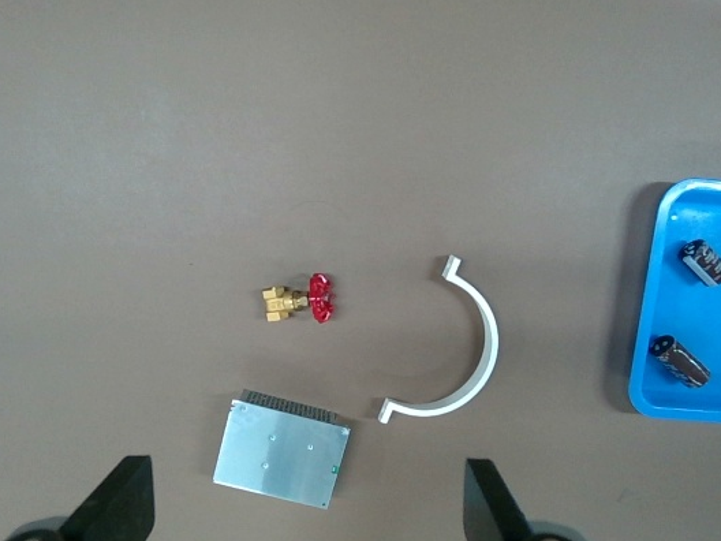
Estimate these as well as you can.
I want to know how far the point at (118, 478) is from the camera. Its depth is about 130mm.
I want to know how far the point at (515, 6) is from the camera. Its depth is about 567mm.
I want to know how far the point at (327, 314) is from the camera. Its depth is about 555mm.
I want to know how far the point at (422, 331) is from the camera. Its depth is about 596mm.
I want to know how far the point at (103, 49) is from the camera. Its depth is about 544mm.
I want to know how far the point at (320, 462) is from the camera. Its depth is about 567mm.
